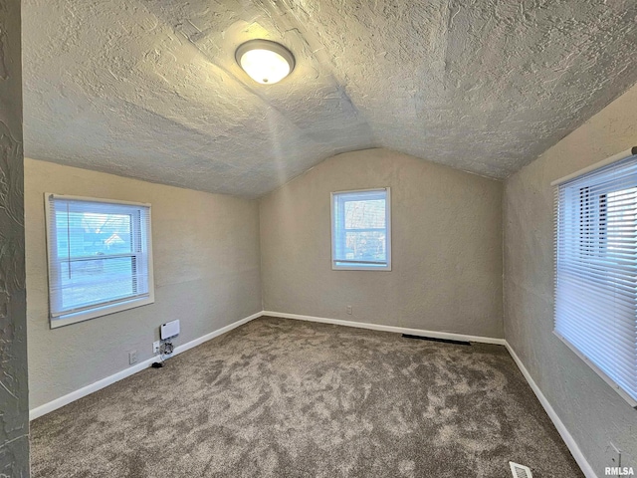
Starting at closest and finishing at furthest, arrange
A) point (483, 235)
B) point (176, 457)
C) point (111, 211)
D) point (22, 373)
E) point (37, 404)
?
point (22, 373)
point (176, 457)
point (37, 404)
point (111, 211)
point (483, 235)

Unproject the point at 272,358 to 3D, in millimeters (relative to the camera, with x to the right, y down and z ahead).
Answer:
(-515, 1335, 3053)

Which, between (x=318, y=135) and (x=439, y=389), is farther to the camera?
(x=318, y=135)

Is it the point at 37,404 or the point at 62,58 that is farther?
the point at 37,404

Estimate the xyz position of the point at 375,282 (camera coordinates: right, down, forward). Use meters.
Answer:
(0.82, 0.62, 3.91)

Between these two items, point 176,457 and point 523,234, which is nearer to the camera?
point 176,457

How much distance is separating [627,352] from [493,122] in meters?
1.46

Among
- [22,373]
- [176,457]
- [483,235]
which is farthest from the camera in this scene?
[483,235]

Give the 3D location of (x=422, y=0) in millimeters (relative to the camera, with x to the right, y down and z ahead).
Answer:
(399, -914, 1051)

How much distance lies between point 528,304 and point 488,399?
93cm

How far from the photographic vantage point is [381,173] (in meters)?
3.83

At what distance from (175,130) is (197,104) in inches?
15.2

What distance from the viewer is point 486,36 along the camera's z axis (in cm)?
113

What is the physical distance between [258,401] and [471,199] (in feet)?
10.6

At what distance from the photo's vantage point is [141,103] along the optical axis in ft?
5.89

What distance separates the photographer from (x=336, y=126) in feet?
9.09

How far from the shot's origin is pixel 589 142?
149cm

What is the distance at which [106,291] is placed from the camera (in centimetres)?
260

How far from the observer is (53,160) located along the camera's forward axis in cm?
219

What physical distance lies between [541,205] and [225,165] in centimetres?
299

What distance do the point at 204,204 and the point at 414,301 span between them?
3089 mm

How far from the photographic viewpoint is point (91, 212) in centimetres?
249

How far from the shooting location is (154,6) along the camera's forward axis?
4.08 feet
